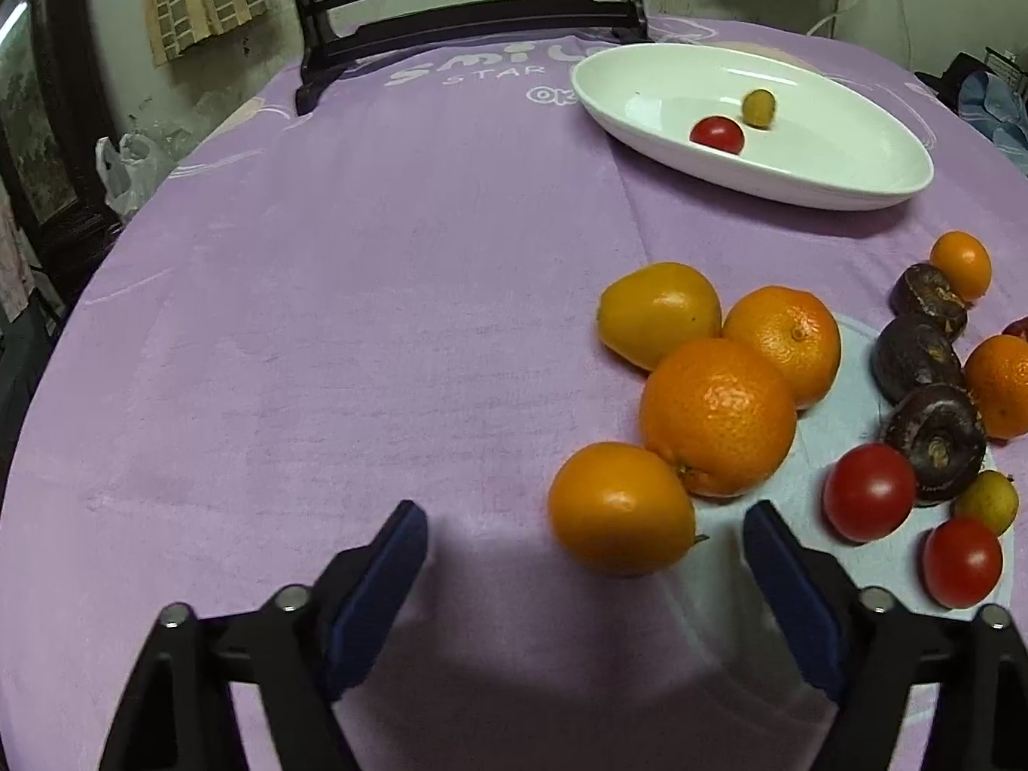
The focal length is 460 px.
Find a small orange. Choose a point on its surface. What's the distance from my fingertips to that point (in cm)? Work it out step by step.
Where the fingertips would meet: pixel (582, 500), depth ≈ 13.1 cm
Small orange: pixel (622, 509), depth ≈ 10.5 cm
Forward = object depth − fingertip depth = 10.5 − 13.1 = -2.6 cm
Right of the fingertips ≈ 0.9 cm
Down from the fingertips ≈ -0.5 cm
Distance = √(forward² + right² + down²) = √((-2.6)² + 0.9² + (-0.5)²) = 2.8 cm
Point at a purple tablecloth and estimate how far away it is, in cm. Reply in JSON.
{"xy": [358, 324], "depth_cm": 17.2}
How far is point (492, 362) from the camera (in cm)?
16.4
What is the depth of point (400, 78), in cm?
34.7
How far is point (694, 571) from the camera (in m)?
0.123
